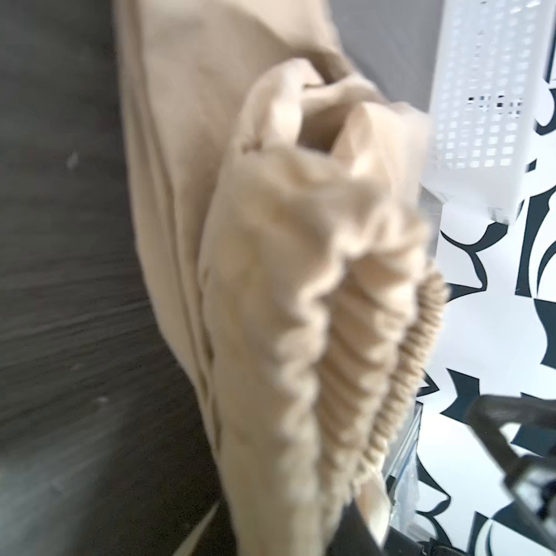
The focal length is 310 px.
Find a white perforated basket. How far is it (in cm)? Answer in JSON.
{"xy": [493, 54], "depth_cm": 32.2}
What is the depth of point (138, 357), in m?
0.112
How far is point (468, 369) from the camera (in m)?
0.625
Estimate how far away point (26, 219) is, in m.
0.080
